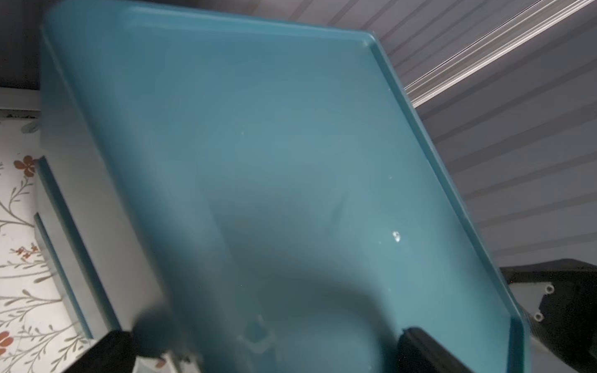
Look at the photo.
Between the point at 340,135 and the point at 155,37, the one more in the foreground is the point at 155,37.
Of the two, the point at 224,256 and the point at 285,124, the one nearest the camera is the point at 224,256.
In this image, the depth of the point at 266,267 is roughly 3 inches.
The distance from the point at 266,267 to the point at 285,124 is 2 inches.
